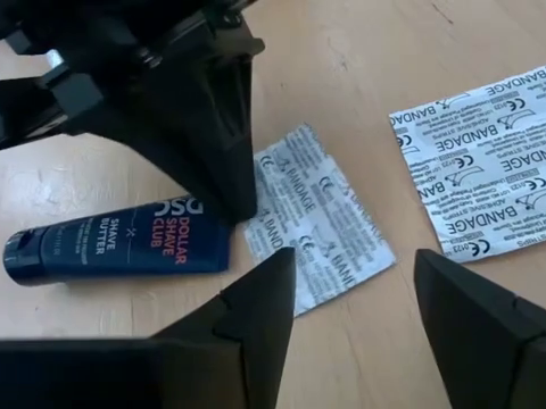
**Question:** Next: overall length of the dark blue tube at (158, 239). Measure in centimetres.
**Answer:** It measures roughly 10.4 cm.

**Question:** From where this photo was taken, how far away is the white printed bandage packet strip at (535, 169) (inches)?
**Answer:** Somewhere near 6.0 in.

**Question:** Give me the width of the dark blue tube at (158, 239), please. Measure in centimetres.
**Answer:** About 3.1 cm across.

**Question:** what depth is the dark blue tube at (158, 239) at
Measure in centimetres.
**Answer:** I'd estimate 17.2 cm.

